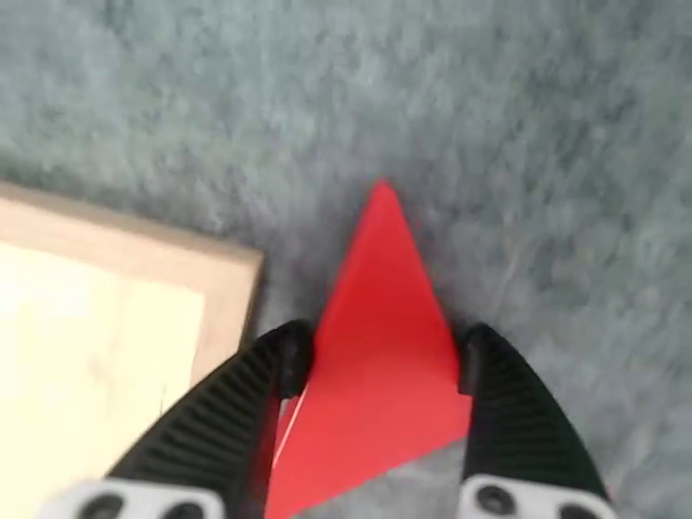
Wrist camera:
- The spot at (488, 254) is how far from the camera? Report lengths in cm. Roughly is fine.
- 11 cm.
- Which one's further back, the spot at (646, 420) or the spot at (484, 97)?
- The spot at (646, 420).
- Can you tell me whether the spot at (68, 75) or the spot at (604, 462) is closer to the camera?
- The spot at (68, 75).
- Estimate depth: the red triangle at pixel (378, 324). Report lengths in cm. Roughly is fine.
- 11 cm.
- please estimate depth for the spot at (408, 82)
Report lengths in cm. Roughly is fine.
- 10 cm.
